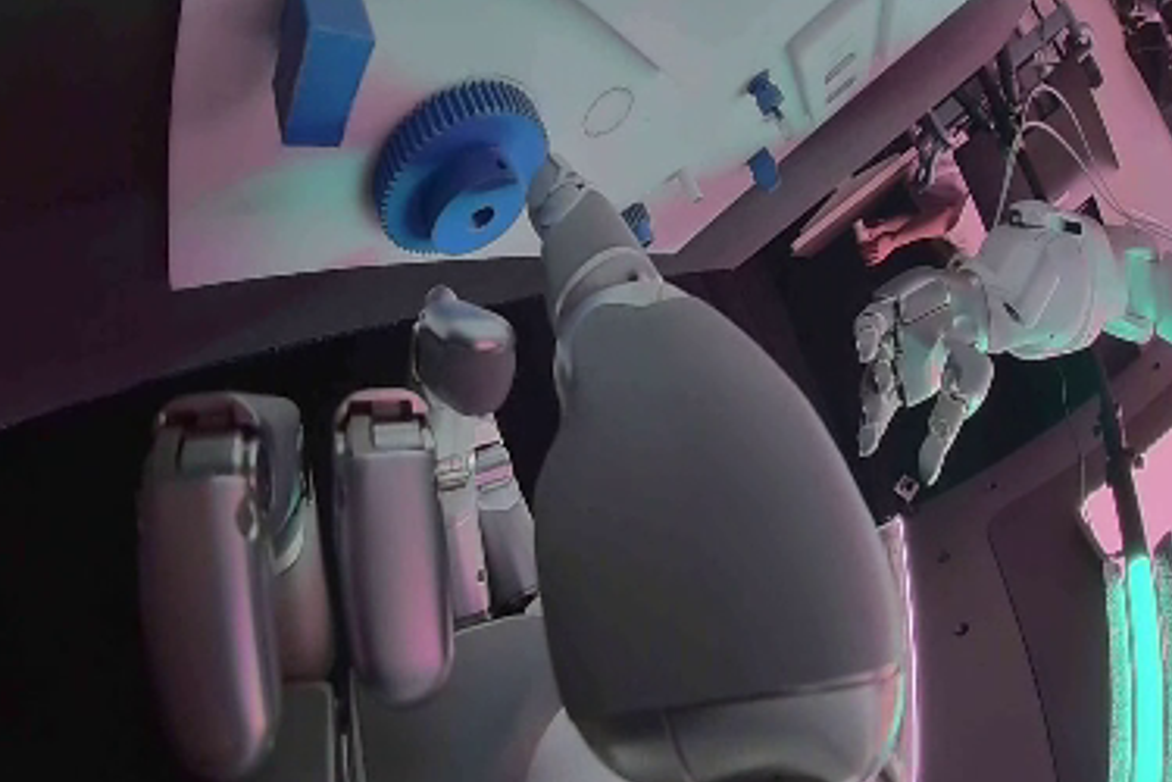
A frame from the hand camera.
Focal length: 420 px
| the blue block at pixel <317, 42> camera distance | 5 cm |
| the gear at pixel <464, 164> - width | 5 cm |
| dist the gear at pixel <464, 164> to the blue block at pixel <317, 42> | 6 cm |
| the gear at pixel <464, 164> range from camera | 11 cm |
